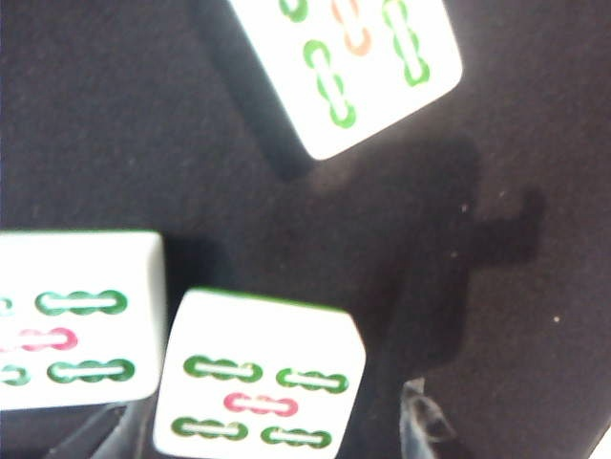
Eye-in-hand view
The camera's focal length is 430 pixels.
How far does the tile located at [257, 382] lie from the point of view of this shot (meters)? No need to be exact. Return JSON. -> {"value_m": 0.10}
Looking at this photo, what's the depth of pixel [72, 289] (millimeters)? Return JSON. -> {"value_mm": 90}
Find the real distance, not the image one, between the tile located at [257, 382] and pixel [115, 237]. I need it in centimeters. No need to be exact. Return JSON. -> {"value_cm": 5}
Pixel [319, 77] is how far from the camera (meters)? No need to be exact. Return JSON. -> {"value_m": 0.08}
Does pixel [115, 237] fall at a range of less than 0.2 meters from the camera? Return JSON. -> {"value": true}
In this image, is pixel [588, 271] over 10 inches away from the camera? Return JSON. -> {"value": false}
